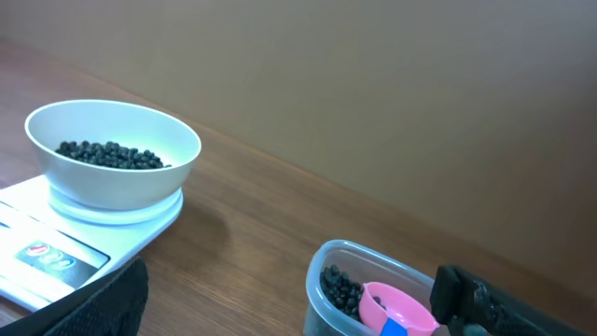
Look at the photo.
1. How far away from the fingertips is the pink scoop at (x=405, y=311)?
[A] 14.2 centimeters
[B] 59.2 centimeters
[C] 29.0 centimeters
[C]
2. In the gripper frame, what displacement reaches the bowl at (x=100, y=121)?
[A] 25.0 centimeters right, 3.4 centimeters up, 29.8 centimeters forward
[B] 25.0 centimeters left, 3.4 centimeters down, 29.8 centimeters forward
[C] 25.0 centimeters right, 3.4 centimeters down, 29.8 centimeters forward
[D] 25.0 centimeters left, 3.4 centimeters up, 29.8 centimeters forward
[B]
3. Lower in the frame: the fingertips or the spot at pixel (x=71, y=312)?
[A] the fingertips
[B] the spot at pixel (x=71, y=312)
[B]
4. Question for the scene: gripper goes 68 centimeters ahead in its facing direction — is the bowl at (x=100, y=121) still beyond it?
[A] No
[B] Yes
[A]
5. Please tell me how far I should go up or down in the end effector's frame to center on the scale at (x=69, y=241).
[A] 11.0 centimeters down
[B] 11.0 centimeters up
[A]
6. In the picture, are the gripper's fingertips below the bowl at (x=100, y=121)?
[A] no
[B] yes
[B]
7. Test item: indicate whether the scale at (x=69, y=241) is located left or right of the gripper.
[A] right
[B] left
[B]
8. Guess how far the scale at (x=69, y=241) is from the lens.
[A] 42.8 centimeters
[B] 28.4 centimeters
[B]
